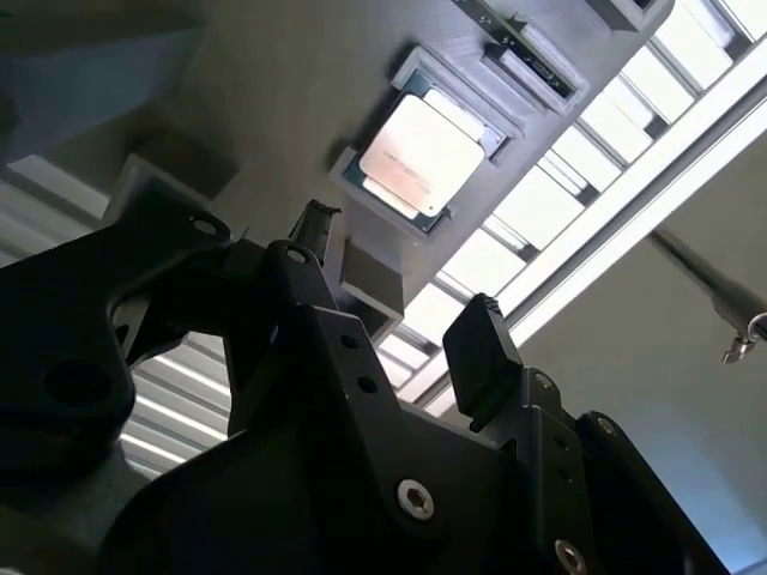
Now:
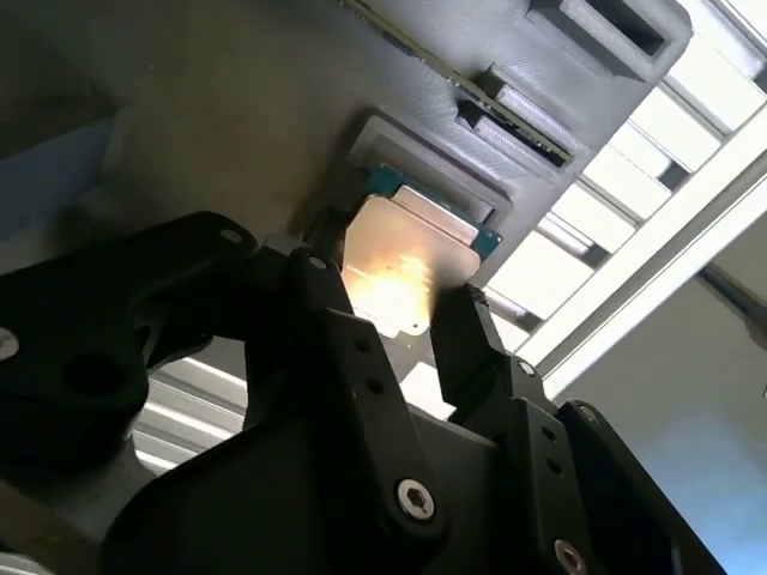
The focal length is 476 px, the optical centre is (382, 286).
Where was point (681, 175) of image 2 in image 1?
[661, 126]
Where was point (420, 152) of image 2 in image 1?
[452, 81]
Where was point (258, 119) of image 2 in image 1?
[319, 44]
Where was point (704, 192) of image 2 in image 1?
[678, 143]
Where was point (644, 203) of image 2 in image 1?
[629, 148]
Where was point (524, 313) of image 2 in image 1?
[523, 245]
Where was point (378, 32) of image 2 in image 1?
out of view
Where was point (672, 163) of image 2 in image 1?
[655, 116]
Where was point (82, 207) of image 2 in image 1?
[157, 112]
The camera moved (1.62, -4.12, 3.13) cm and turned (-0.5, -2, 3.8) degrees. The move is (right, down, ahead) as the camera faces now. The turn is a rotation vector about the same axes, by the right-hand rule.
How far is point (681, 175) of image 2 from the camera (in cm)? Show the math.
In image 1: (661, 126)
Lens distortion: small
Corrected for the turn = (661, 126) rotated by (0.5, 2, -3.8) degrees = (673, 99)
Parallax in y = 99 - 175 = -76 px
Pixels from centre = 99 - 286 = -187 px
Depth = (focal length * move down - pixels from centre * move ahead) / parallax = (476 * (-4.12) - (-187) * 3.13) / (-76) = (-1961.12 - (-585.31)) / (-76) = -1375.81 / (-76) = 18.1 cm
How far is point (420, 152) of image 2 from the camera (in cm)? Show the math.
In image 1: (452, 81)
Lens distortion: small
Corrected for the turn = (452, 81) rotated by (0.5, 2, -3.8) degrees = (455, 70)
Parallax in y = 70 - 152 = -82 px
Pixels from centre = 70 - 286 = -216 px
Depth = (focal length * move down - pixels from centre * move ahead) / parallax = (476 * (-4.12) - (-216) * 3.13) / (-82) = (-1961.12 - (-676.08)) / (-82) = -1285.04 / (-82) = 15.7 cm
